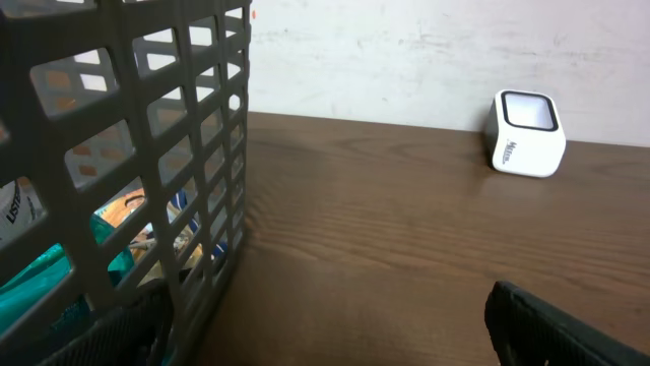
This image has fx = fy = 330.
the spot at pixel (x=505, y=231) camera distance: 368 mm
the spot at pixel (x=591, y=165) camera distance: 508 mm
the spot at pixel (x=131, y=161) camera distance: 118 mm
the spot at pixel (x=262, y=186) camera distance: 418 mm
